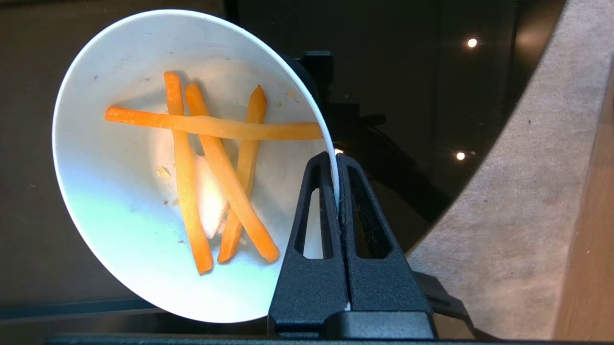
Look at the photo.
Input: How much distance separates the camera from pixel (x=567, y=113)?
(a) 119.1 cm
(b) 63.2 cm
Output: (b) 63.2 cm
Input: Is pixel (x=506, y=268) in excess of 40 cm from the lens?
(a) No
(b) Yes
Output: (b) Yes
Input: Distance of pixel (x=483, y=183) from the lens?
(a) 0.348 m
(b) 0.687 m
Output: (b) 0.687 m
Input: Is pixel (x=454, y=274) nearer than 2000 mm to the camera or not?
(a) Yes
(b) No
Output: (a) Yes
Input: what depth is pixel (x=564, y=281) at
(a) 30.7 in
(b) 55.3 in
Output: (a) 30.7 in
